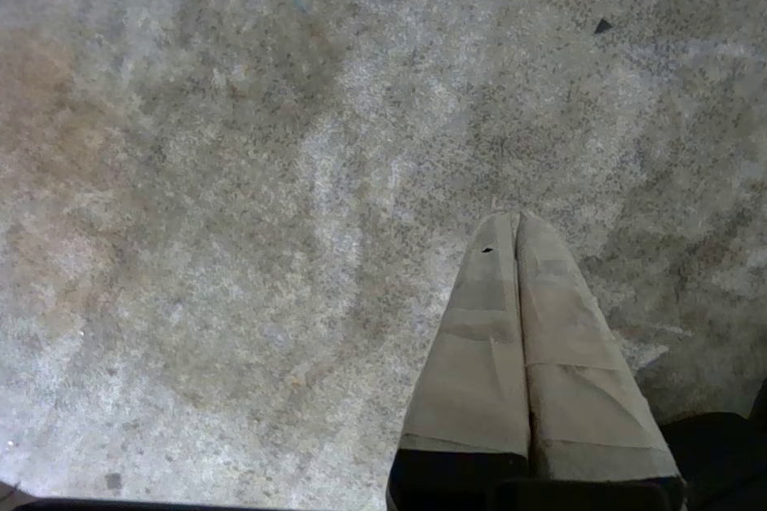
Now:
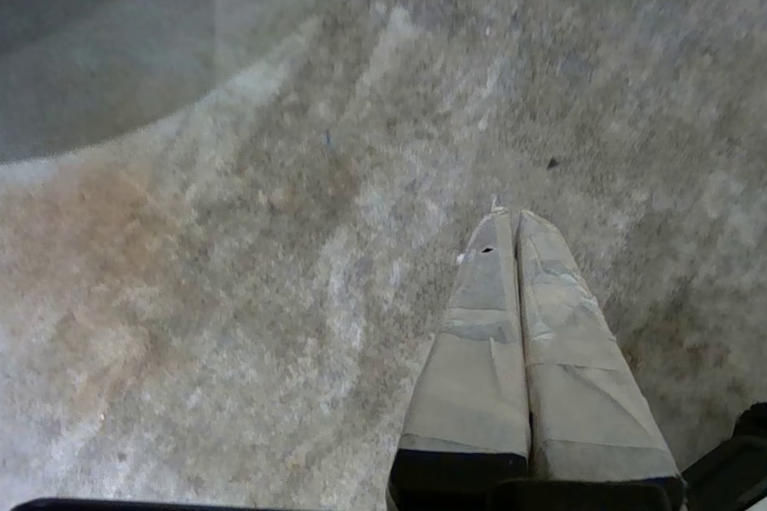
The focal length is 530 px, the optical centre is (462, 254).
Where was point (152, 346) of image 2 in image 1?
[118, 260]
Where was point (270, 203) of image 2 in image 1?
[229, 85]
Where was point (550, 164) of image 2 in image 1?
[599, 26]
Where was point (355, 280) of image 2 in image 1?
[346, 184]
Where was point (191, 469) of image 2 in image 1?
[185, 385]
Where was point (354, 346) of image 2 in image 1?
[350, 261]
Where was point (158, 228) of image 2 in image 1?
[96, 119]
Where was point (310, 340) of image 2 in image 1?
[298, 254]
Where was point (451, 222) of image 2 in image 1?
[464, 109]
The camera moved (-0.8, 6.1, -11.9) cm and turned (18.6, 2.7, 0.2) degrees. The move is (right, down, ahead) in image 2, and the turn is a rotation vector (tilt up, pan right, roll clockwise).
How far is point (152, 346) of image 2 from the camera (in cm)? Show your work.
Match in image 1: (118, 260)
Lens distortion: small
Corrected for the turn = (118, 260) rotated by (-18.6, -2.7, -0.2) degrees = (59, 444)
Parallax in y = 444 - 346 = 98 px
Pixels from centre = 444 - 254 = 190 px
Depth = (focal length * move down - pixels from centre * move ahead) / parallax = (530 * 6.1 - 190 * (-11.9)) / 98 = (3233 - (-2261)) / 98 = 5494 / 98 = 56.1 cm
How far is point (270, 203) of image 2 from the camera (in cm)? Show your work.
Match in image 1: (229, 85)
Lens distortion: small
Corrected for the turn = (229, 85) rotated by (-18.6, -2.7, -0.2) degrees = (210, 262)
Parallax in x = 210 - 270 = -60 px
Pixels from centre = 210 - 462 = -252 px
Depth = (focal length * move right - pixels from centre * move ahead) / parallax = (530 * (-0.8) - (-252) * (-11.9)) / (-60) = (-424 - 2998.8) / (-60) = -3422.8 / (-60) = 57.0 cm
